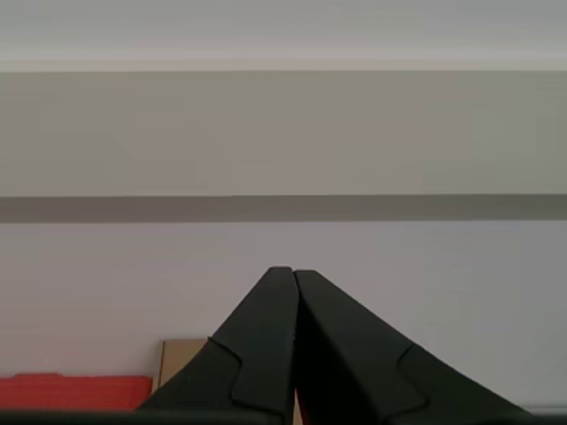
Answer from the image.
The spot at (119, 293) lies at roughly 50 centimeters from the camera.
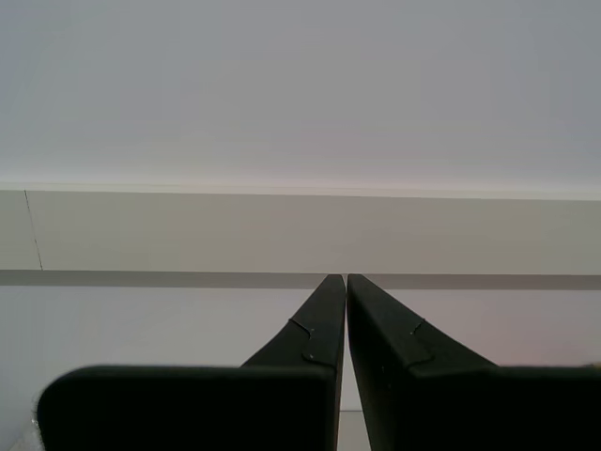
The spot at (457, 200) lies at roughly 47 centimeters from the camera.
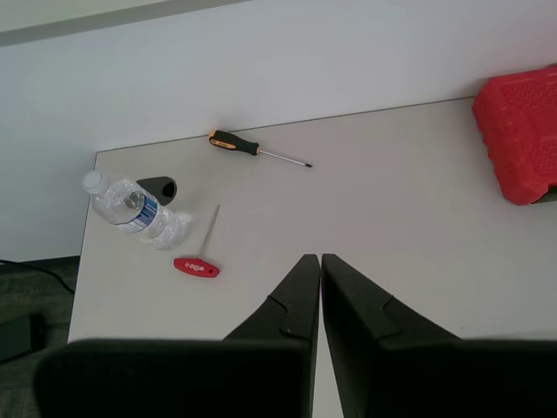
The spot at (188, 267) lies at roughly 53 centimeters from the camera.
